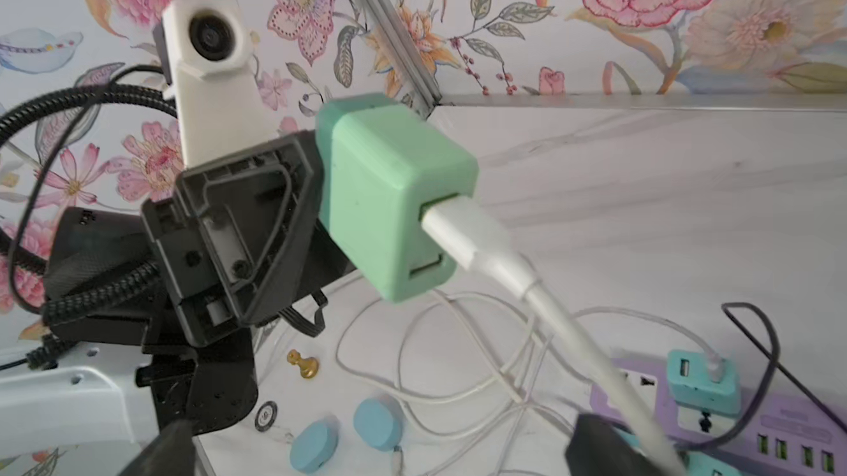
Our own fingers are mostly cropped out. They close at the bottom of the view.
The lateral shift required before the jaws line up with the purple power strip seen at <821, 466> is 295 millimetres to the right.
Lining my fingers up with the green adapter seen at <391, 160> takes a sideways move of 4 millimetres to the right.
To line the gripper up with the plug seen at <701, 394>, it needs to move 235 millimetres to the right.
Looking down the gripper's axis, the fingertips are behind the plug seen at <701, 394> by 158 millimetres.
The green adapter seen at <391, 160> is at a depth of 110 millimetres.
The distance between the camera and the purple power strip seen at <821, 466> comes out to 282 millimetres.
